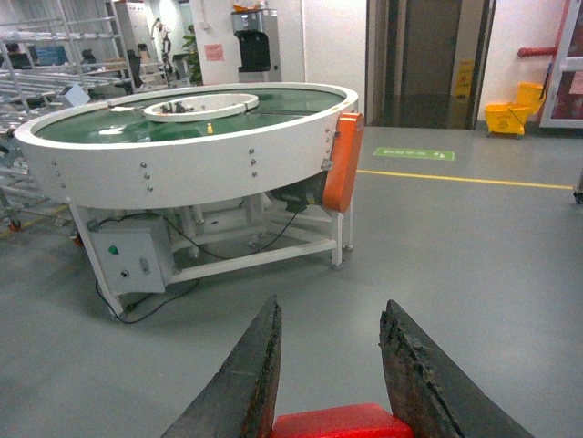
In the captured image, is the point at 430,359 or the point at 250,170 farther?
the point at 250,170

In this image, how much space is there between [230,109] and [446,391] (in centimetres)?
187.7

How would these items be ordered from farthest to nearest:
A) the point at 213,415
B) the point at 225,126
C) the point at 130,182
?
1. the point at 225,126
2. the point at 130,182
3. the point at 213,415

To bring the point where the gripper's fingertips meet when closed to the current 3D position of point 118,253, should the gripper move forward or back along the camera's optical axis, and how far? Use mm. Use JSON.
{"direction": "forward", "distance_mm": 1416}

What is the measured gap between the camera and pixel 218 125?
1630 mm

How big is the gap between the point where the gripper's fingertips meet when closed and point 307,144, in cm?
140.2

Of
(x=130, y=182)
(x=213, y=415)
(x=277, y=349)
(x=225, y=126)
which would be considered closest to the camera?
(x=213, y=415)

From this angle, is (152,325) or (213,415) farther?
(152,325)

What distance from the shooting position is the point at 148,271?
5.115 feet

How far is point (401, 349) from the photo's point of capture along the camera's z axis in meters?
0.081

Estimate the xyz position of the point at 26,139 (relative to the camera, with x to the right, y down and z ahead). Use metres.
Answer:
(-1.075, -0.352, 1.451)

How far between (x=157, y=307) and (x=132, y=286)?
0.217 meters

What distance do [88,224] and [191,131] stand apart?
568 millimetres

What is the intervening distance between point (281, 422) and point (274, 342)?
0.027m

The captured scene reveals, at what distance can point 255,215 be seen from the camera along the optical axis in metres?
2.146

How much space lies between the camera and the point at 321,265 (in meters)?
2.003

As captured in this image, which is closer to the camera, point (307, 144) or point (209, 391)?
point (209, 391)

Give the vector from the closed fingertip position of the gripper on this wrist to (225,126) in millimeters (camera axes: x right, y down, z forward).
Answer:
(-322, -465, 1497)

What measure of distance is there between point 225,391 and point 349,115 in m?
1.607

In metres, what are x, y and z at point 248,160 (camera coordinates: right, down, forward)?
(-0.178, -0.246, 1.337)

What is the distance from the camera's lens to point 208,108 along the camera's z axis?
7.416ft

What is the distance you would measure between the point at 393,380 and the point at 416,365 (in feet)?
0.053

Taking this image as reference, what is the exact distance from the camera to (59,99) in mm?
2494

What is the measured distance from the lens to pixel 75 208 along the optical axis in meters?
1.429

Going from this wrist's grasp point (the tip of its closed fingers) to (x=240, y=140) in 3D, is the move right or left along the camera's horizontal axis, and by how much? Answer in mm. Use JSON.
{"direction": "left", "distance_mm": 208}

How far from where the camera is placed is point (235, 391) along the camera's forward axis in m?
0.067

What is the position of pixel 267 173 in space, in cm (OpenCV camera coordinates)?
(-11.3, -20.4, 139.3)
